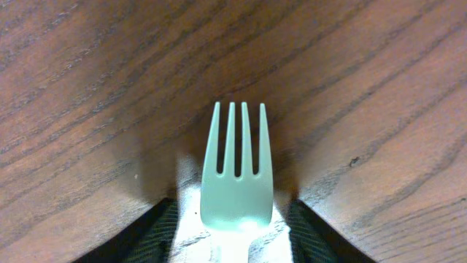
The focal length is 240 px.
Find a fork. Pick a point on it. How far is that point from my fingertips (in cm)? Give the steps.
Where the fingertips would meet: at (230, 217), depth ≈ 9.5 cm
Fork: at (236, 196), depth ≈ 8.2 cm
Forward = object depth − fingertip depth = 8.2 − 9.5 = -1.3 cm
Right of the fingertips ≈ 0.2 cm
Down from the fingertips ≈ -1.2 cm
Straight-line distance = √(forward² + right² + down²) = √((-1.3)² + 0.2² + (-1.2)²) = 1.8 cm
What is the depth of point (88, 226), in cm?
10.4
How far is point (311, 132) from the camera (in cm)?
8.7
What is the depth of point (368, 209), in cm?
9.6
